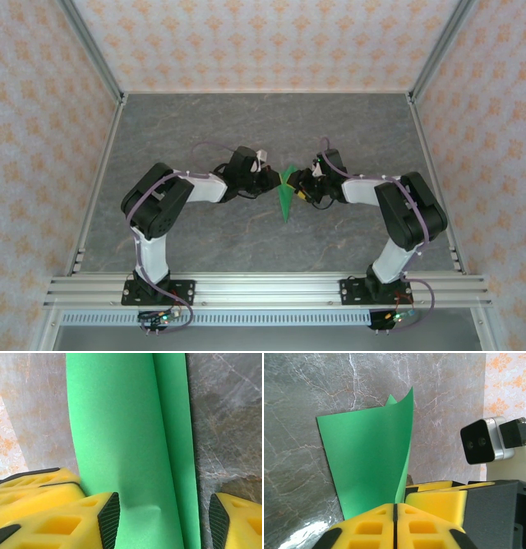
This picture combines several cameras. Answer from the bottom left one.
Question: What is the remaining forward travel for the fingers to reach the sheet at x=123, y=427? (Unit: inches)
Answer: 0.3 in

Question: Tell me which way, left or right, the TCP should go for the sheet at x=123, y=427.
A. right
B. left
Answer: B. left

